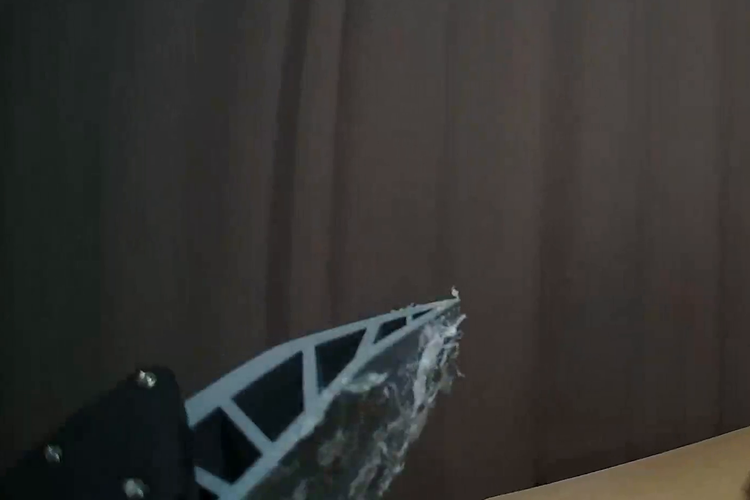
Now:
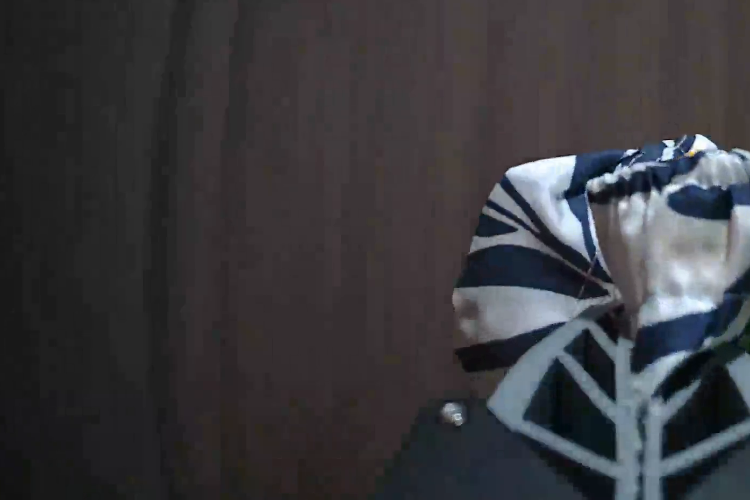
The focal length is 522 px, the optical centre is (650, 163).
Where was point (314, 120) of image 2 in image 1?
[409, 119]
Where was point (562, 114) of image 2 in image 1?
[621, 111]
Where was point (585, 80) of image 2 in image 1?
[642, 80]
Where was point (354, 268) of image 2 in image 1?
[442, 244]
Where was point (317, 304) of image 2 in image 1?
[411, 274]
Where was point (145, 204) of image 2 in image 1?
[267, 188]
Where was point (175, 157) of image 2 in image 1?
[293, 150]
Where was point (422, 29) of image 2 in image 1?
[498, 40]
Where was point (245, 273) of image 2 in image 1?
[352, 246]
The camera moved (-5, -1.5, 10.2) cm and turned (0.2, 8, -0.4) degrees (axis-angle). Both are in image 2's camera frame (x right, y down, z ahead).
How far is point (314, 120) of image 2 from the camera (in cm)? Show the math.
In image 1: (409, 119)
Lens distortion: too large to triangulate
Estimated depth ≈ 75.9 cm
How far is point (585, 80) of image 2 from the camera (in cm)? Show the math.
In image 1: (642, 80)
Lens distortion: small
Without the rotation = (642, 80) rotated by (-0.2, -8, 0.4) degrees = (569, 81)
Parallax in x = 569 − 585 = -16 px
Pixels from centre = 569 − 650 = -81 px
Depth = (focal length × move right − pixels from centre × move ahead) ÷ parallax = (522 × (-5) − (-81) × 10.2) ÷ (-16) = (-2610 − (-826.2)) ÷ (-16) = -1783.8 ÷ (-16) = 111.5 cm
